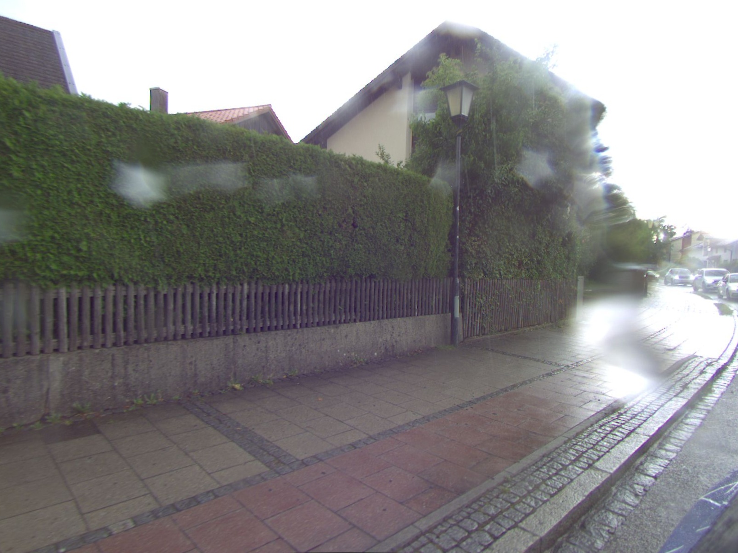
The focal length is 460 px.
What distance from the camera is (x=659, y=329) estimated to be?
11.2 meters

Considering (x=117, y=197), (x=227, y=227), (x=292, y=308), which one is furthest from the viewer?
(x=292, y=308)

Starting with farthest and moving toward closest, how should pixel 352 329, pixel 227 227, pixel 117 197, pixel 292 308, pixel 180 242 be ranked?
pixel 352 329 > pixel 292 308 > pixel 227 227 > pixel 180 242 > pixel 117 197

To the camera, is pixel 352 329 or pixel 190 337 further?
pixel 352 329

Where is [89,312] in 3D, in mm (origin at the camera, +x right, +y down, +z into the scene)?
(-2391, 297, 3808)

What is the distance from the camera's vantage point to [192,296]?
4492 mm

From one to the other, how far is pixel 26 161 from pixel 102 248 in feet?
2.73

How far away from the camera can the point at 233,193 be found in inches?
185

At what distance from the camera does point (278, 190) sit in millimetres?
5041

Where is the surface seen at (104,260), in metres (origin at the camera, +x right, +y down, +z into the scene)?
(-2.29, -0.13, 3.86)

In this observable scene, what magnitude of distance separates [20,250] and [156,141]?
4.75ft

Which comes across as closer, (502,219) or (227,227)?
(227,227)

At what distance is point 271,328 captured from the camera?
5.20 meters

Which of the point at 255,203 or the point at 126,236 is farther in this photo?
the point at 255,203

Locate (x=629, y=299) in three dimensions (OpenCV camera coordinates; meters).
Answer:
(9.43, 0.81, 17.08)

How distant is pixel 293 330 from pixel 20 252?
8.94ft

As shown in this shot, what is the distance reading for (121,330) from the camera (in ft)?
13.0

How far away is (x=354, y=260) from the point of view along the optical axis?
5.90 meters

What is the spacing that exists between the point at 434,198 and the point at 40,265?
16.7 feet

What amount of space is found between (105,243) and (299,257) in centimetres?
206

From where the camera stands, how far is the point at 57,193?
3564 mm

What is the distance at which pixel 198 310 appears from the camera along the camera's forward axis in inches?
177

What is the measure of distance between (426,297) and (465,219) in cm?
174
